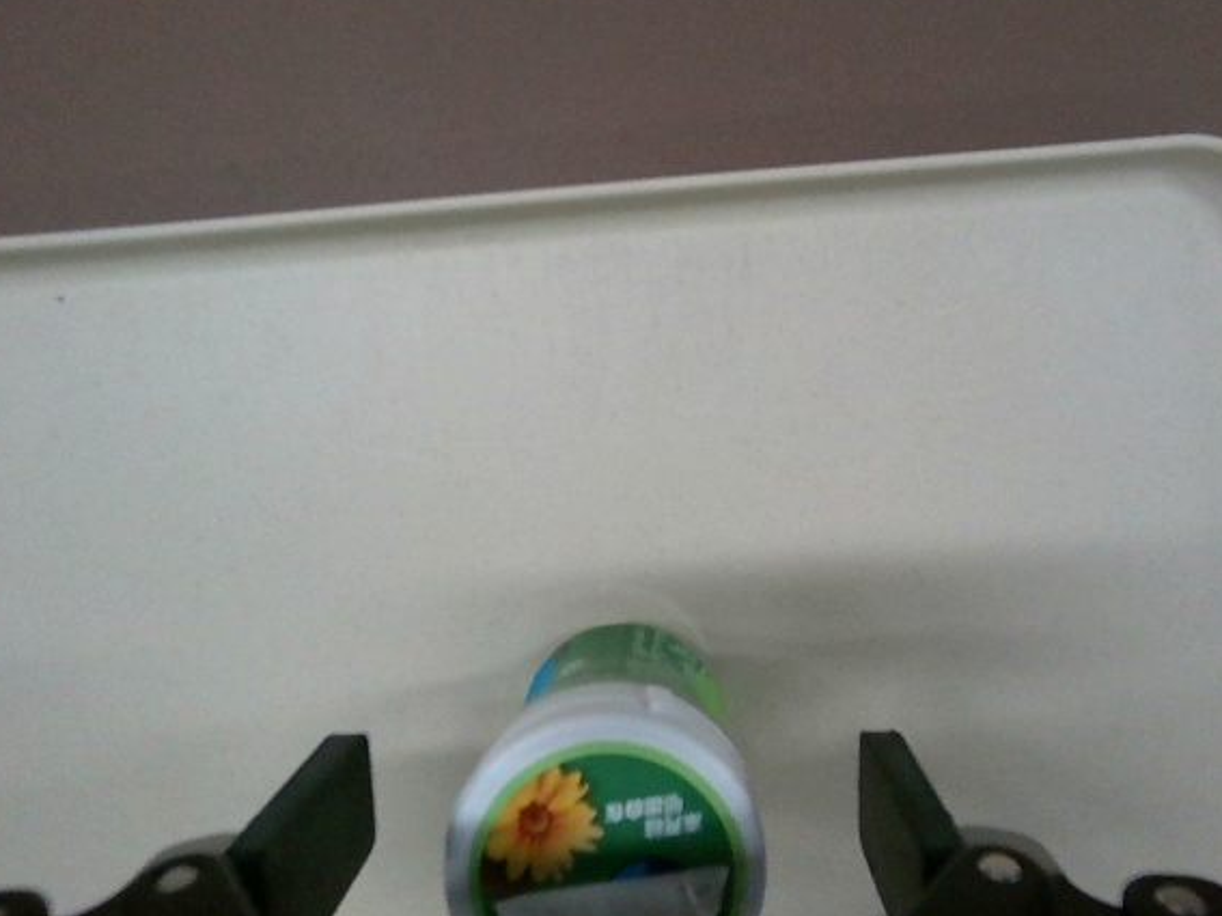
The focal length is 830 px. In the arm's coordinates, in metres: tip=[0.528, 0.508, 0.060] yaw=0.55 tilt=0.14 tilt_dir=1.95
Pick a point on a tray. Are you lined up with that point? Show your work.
Tray: at (960, 436)
Where the gripper would land: (619, 739)
Error right in the image ≈ 0.090 m
Error up in the image ≈ 0.057 m
Image right, in the arm's axes = (cos(yaw), sin(yaw)) = (cos(0.55), sin(0.55)) = (0.853, 0.523)
Image up, in the arm's axes = (-sin(yaw), cos(yaw)) = (-0.523, 0.853)
Move = error right * image right + error up * image up = 0.090 * (0.853, 0.523) + 0.057 * (-0.523, 0.853) = (0.047, 0.096) m
New position = tip + move = (0.528, 0.508) + (0.047, 0.096) = (0.575, 0.604) m
Length of the move = sqrt(0.047^2 + 0.096^2) = 0.107 m
Lined up (within 0.02 m)? 0.107 >= 0.02, so no
